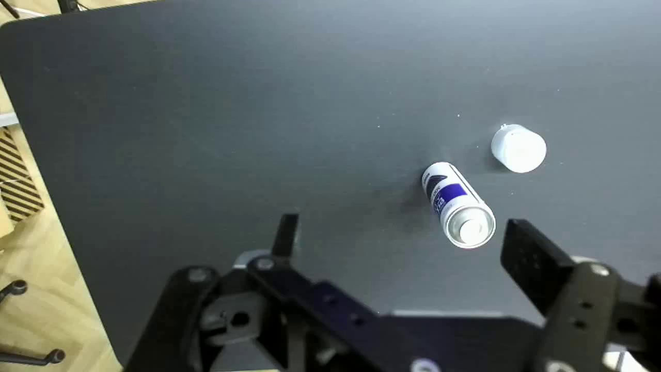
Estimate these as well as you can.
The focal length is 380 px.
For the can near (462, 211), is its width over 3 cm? yes
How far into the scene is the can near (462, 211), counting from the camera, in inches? Estimated at 18.2 in.
